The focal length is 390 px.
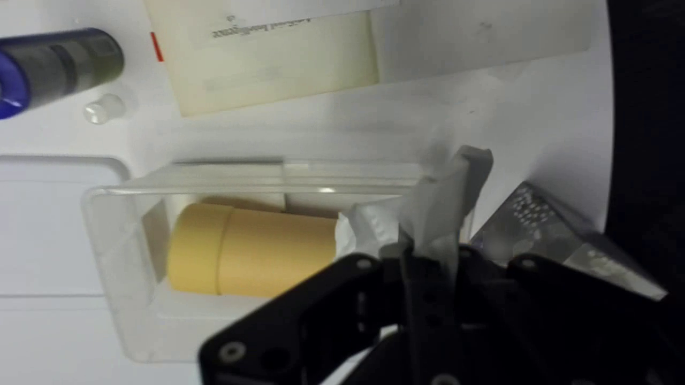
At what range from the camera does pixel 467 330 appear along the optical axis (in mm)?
95

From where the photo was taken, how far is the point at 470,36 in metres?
0.33

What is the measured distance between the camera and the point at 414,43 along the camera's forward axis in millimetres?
336

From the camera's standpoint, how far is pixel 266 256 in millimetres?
381

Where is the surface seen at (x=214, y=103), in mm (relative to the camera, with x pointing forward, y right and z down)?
(356, -118, -83)

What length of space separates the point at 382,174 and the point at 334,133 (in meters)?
0.07

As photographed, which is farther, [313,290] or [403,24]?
[403,24]

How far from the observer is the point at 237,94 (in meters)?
0.35

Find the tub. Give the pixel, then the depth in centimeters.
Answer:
(104,251), 36.2 centimeters

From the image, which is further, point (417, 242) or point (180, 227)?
point (180, 227)

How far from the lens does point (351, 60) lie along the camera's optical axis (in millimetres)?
343

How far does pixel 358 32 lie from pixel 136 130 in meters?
0.25

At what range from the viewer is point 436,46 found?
0.34 meters

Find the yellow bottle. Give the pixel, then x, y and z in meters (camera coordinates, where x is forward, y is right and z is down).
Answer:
(267,251), at (0.382, -0.075, 0.055)

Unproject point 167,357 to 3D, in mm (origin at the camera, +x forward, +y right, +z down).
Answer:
(413, -187, 172)

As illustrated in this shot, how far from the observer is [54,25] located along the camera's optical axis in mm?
369

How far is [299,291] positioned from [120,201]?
338 mm

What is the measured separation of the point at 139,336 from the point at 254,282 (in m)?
0.15

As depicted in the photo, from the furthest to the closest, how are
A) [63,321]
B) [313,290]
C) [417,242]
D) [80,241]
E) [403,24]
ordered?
[63,321] → [80,241] → [403,24] → [417,242] → [313,290]
